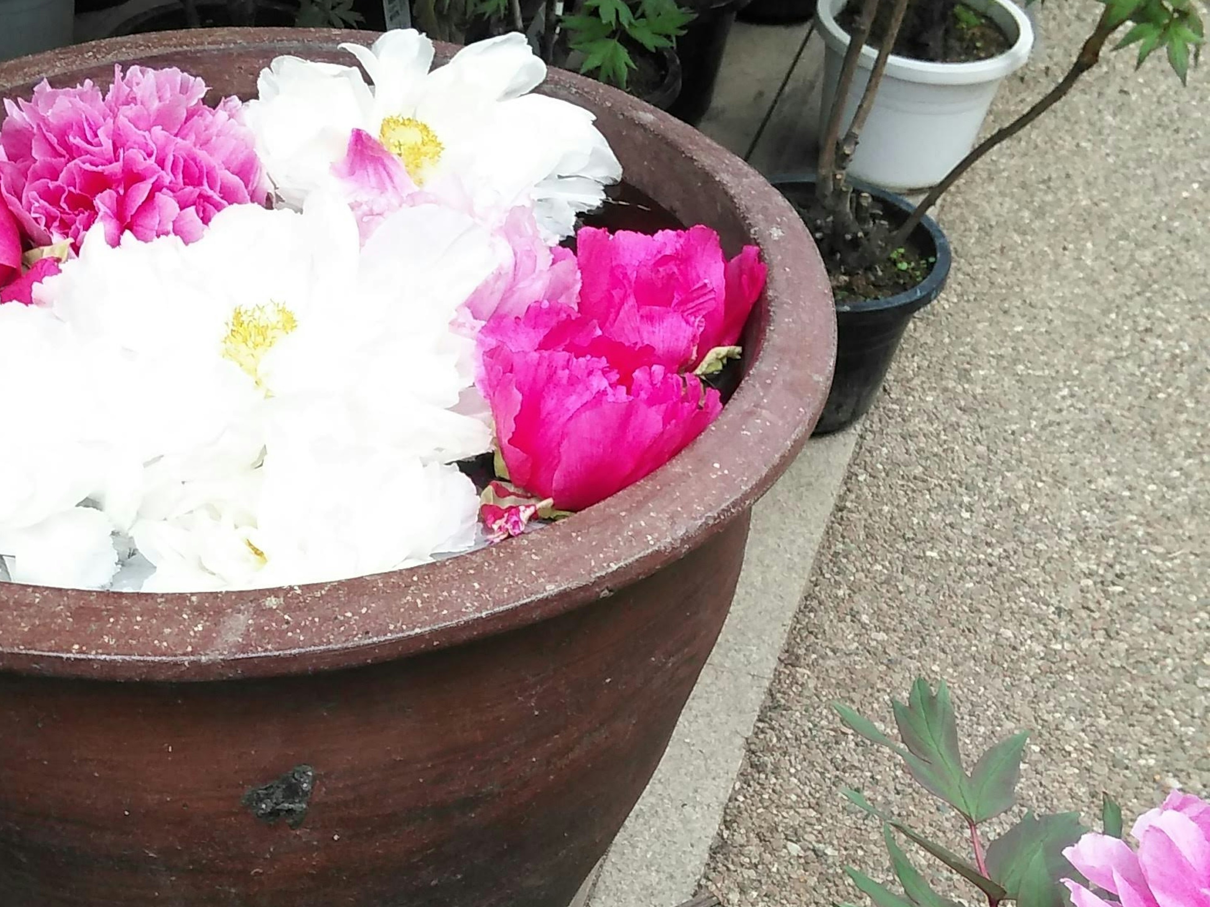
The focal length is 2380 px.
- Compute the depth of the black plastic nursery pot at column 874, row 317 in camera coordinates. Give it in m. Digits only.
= 2.09
